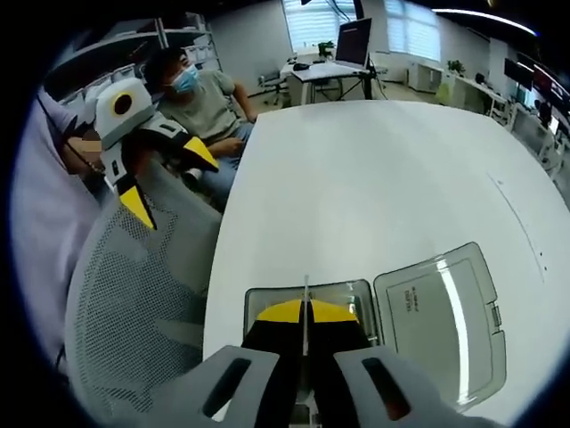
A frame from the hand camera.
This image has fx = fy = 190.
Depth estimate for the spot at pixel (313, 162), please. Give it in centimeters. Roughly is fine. 35 cm.
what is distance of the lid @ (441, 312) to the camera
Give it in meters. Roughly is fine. 0.11 m.
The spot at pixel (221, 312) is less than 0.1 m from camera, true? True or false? False.
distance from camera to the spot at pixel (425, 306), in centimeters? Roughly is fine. 13 cm.
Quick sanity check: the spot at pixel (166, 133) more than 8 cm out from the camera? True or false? True.
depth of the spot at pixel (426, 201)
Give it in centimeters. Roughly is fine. 25 cm.
